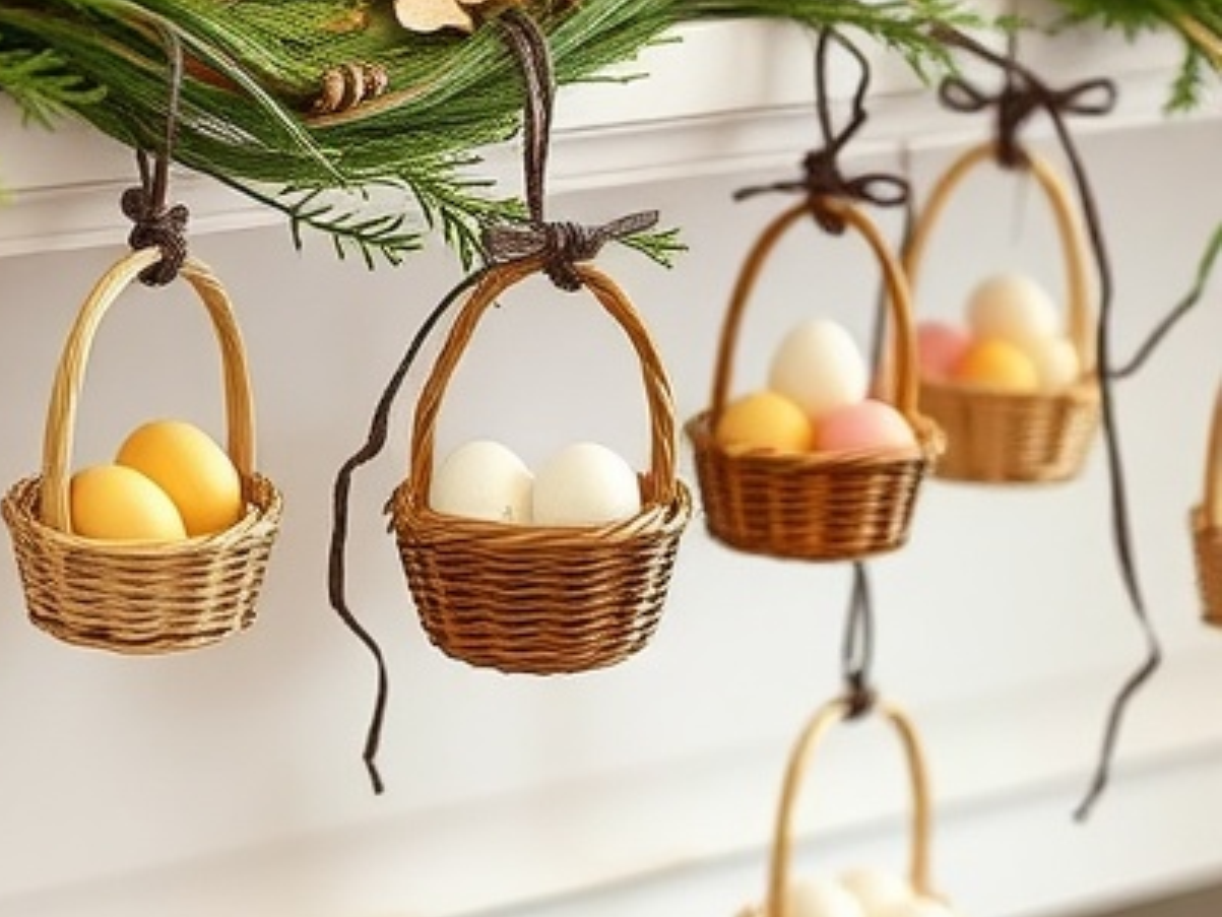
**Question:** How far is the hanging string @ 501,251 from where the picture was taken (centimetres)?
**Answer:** I'd estimate 145.5 centimetres.

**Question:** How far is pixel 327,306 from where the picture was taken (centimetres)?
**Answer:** I'd estimate 166.8 centimetres.

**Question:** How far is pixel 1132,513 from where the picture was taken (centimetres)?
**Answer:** I'd estimate 192.5 centimetres.

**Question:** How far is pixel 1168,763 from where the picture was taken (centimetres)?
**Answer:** I'd estimate 191.9 centimetres.

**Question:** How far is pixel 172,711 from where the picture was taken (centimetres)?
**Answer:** I'd estimate 166.7 centimetres.

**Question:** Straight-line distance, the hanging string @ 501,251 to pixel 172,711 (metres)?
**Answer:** I get 0.266 metres.

